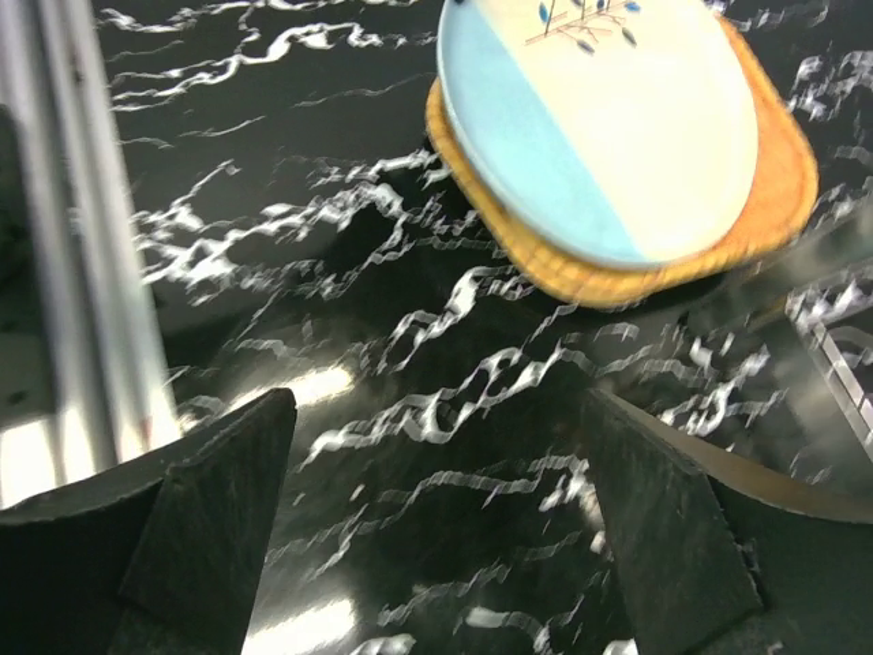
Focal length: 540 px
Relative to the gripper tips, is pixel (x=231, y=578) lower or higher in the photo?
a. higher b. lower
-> b.
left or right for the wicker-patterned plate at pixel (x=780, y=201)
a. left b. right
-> b.
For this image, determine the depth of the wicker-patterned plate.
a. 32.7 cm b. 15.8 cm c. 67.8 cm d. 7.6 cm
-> a.
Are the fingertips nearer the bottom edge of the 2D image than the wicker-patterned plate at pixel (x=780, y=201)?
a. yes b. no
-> a.
